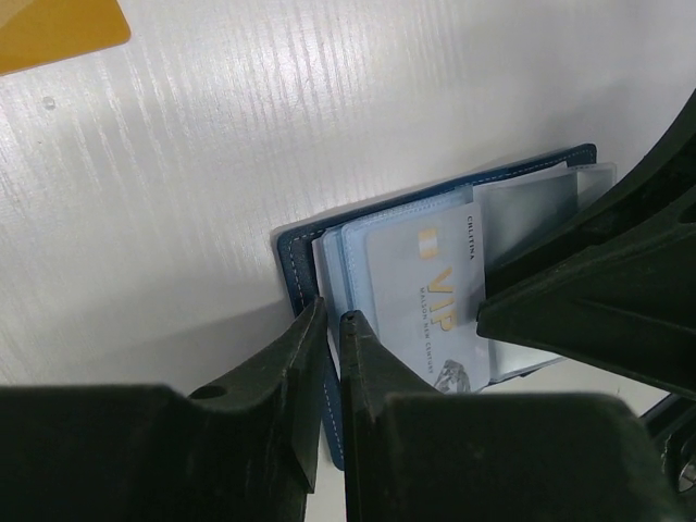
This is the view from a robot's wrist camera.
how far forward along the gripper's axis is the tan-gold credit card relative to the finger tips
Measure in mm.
Roughly 32 mm

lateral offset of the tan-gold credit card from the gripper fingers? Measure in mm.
Left 71 mm

